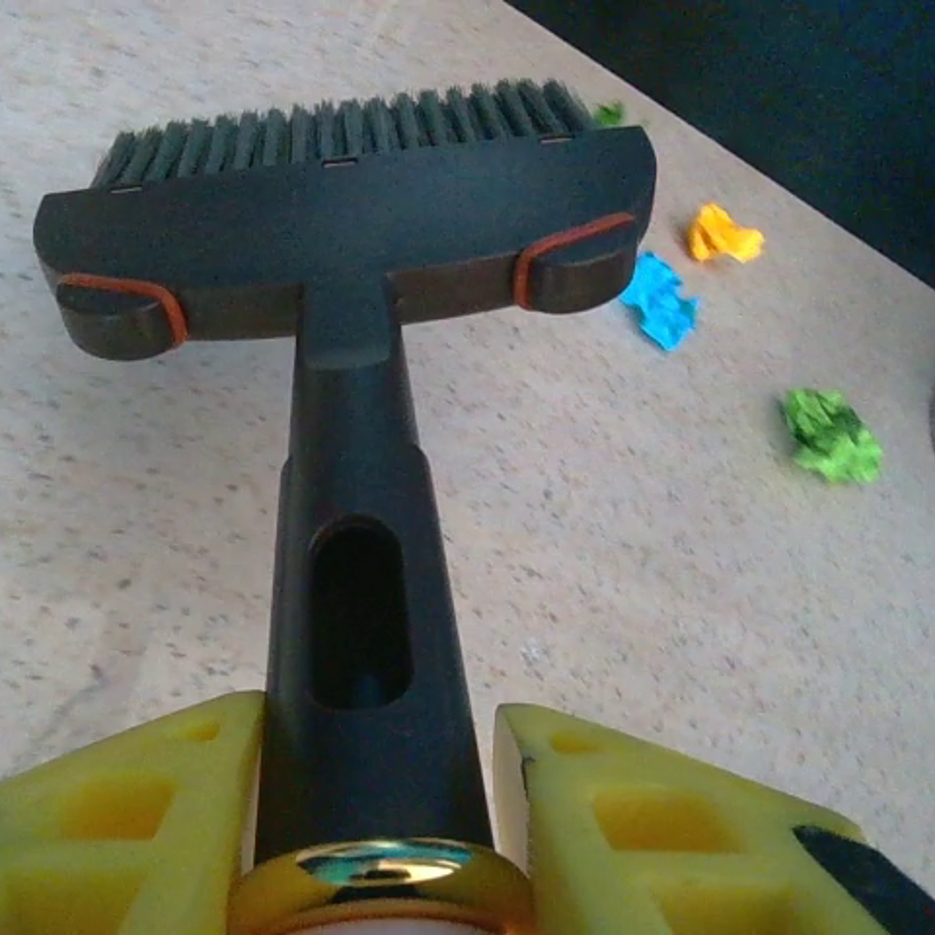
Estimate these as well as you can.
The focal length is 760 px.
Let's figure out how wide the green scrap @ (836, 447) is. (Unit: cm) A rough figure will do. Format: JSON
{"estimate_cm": 4}
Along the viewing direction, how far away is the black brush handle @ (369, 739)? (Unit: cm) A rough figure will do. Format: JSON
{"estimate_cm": 8}
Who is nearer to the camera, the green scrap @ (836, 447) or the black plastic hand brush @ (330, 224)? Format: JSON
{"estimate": "black plastic hand brush"}
